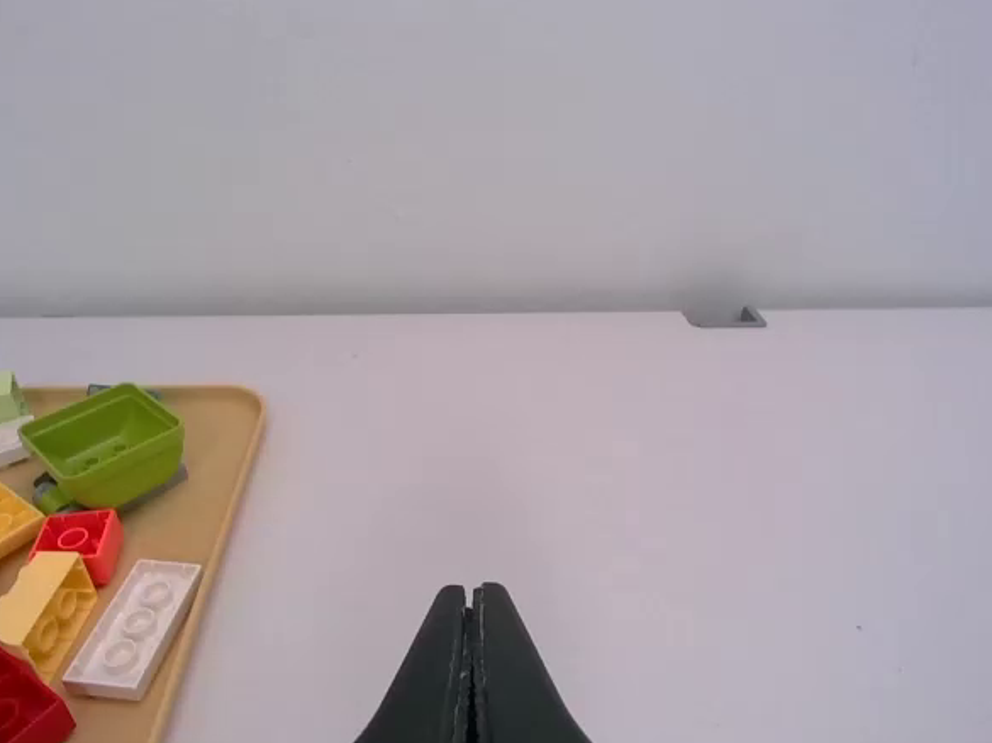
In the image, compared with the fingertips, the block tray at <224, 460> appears higher.
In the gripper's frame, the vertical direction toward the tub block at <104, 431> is down.
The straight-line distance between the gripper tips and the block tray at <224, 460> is 33.6 centimetres.
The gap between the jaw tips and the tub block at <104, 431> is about 35.7 centimetres.
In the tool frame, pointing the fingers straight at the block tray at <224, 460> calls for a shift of 14.5 centimetres to the left and 14.5 centimetres down.
